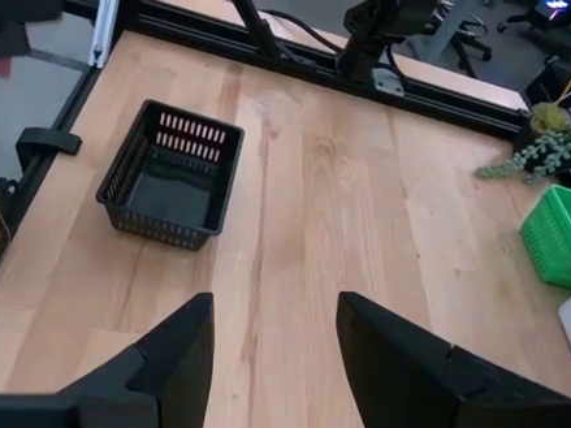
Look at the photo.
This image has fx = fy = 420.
(1) The black basket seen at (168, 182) sits on which side of the fingers, left or right? Tell me briefly.
Solution: Should be left.
(2) What's the depth to the black basket, in centimeters? Tell me briefly.
Solution: Somewhere near 45.8cm.
